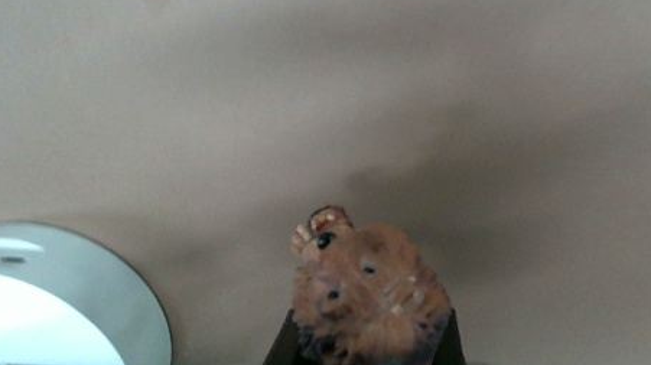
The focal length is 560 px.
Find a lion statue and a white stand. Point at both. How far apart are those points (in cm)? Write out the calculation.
Lion statue: at (368, 318), depth: about 13.1 cm
White stand: at (41, 303), depth: about 21.3 cm
Difference across the image: about 13.3 cm
Depth difference = 21.3 - 13.1 = 8.2 cm
Distance = sqrt(difference across the image^2 + depth difference^2) = sqrt(13.3^2 + 8.2^2) = 15.6 cm
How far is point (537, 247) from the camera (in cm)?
24.7
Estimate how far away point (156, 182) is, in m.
0.236
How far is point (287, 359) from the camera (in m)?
0.130
